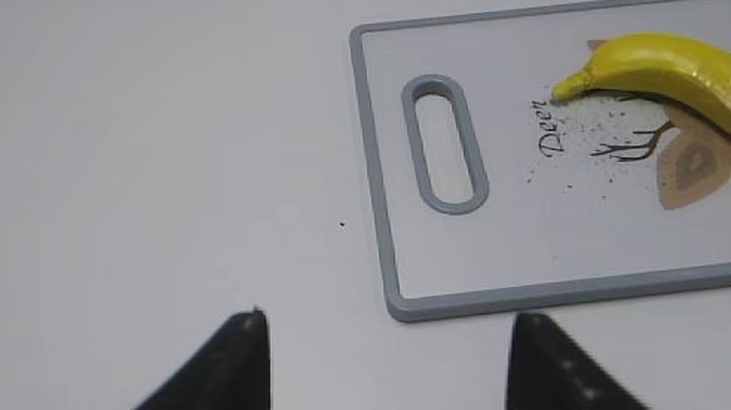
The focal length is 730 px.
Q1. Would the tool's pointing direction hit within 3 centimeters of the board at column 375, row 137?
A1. No

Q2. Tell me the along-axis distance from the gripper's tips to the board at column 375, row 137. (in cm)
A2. Something like 30.1 centimeters.

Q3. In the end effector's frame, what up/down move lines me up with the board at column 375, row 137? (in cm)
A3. The gripper should go 5.7 centimeters down.

